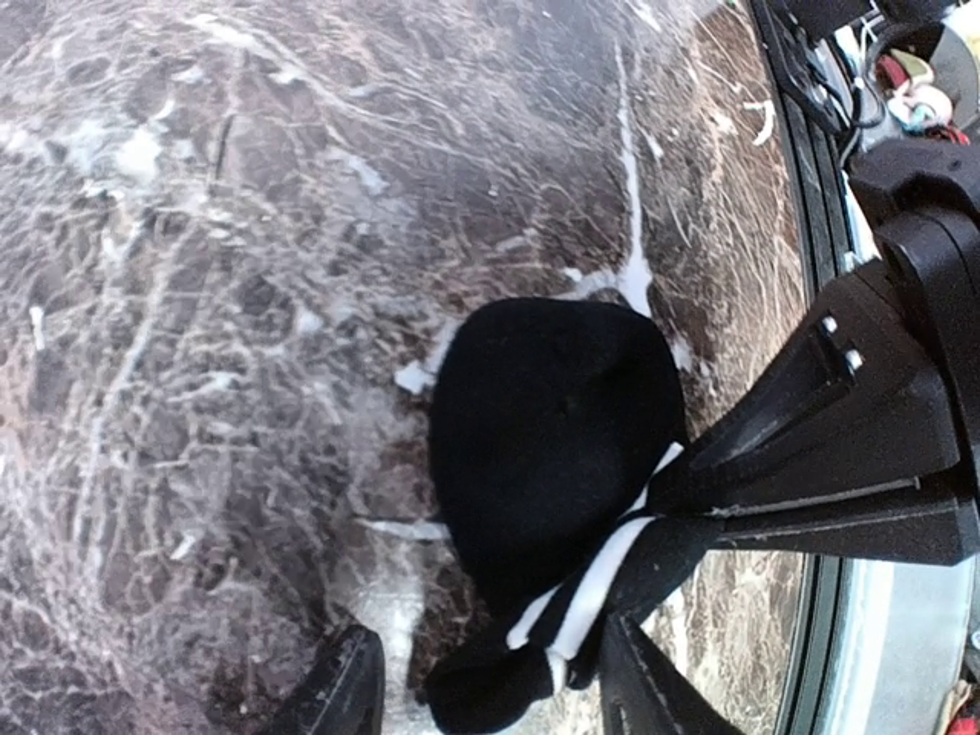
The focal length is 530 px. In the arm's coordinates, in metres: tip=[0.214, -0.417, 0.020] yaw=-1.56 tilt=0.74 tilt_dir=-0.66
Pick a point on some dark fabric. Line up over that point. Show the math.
Dark fabric: pixel (556, 414)
Spot straight below the gripper: (454, 626)
Offset right in the picture ≈ 0.028 m
Offset up in the picture ≈ 0.047 m
Picture right, in the arm's axes = (cos(yaw), sin(yaw)) = (cos(-1.56), sin(-1.56)) = (0.011, -1.000)
Picture up, in the arm's axes = (-sin(yaw), cos(yaw)) = (1.000, 0.011)
Move = offset right × picture right + offset up × picture up = 0.028 × (0.011, -1.000) + 0.047 × (1.000, 0.011) = (0.047, -0.027) m
Target = tip + move = (0.214, -0.417) + (0.047, -0.027) = (0.261, -0.444) m
Length of the move = √(0.047² + (-0.027)²) = 0.054 m
Lined up to begin with (within 0.02 m)? 0.054 ≥ 0.02, so no
